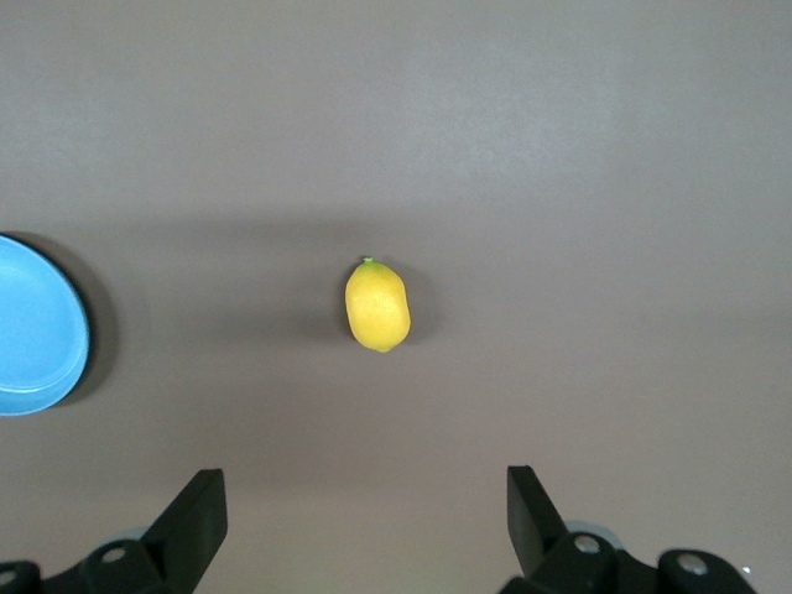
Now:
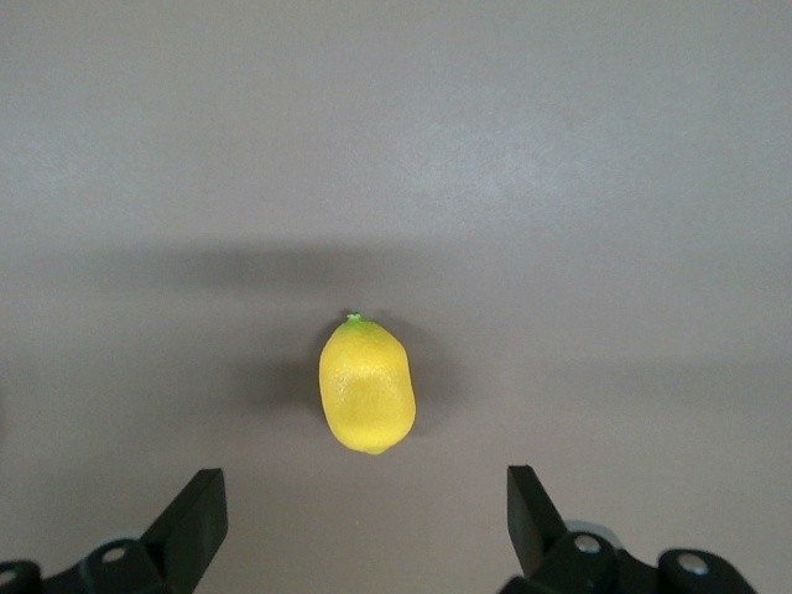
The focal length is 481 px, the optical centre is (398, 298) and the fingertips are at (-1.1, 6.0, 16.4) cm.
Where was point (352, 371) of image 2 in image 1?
[368, 296]
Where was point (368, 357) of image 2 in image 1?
[379, 285]
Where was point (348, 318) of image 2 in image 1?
[364, 261]
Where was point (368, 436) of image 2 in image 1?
[378, 337]
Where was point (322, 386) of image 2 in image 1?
[347, 305]
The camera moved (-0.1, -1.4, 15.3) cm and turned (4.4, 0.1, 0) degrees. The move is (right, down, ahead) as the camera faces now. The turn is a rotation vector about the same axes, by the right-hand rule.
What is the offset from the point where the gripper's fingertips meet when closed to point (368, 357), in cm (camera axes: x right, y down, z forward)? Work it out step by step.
In image 1: (379, 285)
Lens distortion: small
Without the rotation = (379, 285) rotated by (-4.4, -0.1, 0) degrees = (378, 322)
Shift in y = 322 - 357 = -35 px
Pixels from centre = 322 - 298 = 24 px
Depth = (focal length * move down - pixels from centre * move ahead) / shift = (481 * (-1.4) - 24 * 15.3) / (-35) = (-673.4 - 367.2) / (-35) = -1040.6 / (-35) = 29.7 cm
Right of the camera = (x - centre x) * depth / focal length = (368 - 398) * 29.7 / 481 = -1.9 cm
Down from the camera = (y - centre y) * depth / focal length = (357 - 298) * 29.7 / 481 = 3.6 cm
Offset = (right, down, depth) - fingertips = (-1.9, 3.6, 29.7) - (-1.1, 6.0, 16.4) = (-0.8, -2.4, 13.3) cm
Between the fingers? no
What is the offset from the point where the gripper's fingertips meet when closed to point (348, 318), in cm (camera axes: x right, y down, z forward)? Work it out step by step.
In image 1: (364, 261)
Lens distortion: small
Without the rotation = (364, 261) rotated by (-4.4, -0.1, 0) degrees = (363, 298)
Shift in y = 298 - 318 = -20 px
Pixels from centre = 298 - 298 = 0 px
Depth = (focal length * move down - pixels from centre * move ahead) / shift = (481 * (-1.4) - 0 * 15.3) / (-20) = (-673.4 - 0) / (-20) = -673.4 / (-20) = 33.7 cm
Right of the camera = (x - centre x) * depth / focal length = (348 - 398) * 33.7 / 481 = -3.5 cm
Down from the camera = (y - centre y) * depth / focal length = (318 - 298) * 33.7 / 481 = 1.4 cm
Offset = (right, down, depth) - fingertips = (-3.5, 1.4, 33.7) - (-1.1, 6.0, 16.4) = (-2.4, -4.6, 17.3) cm
Between the fingers? no
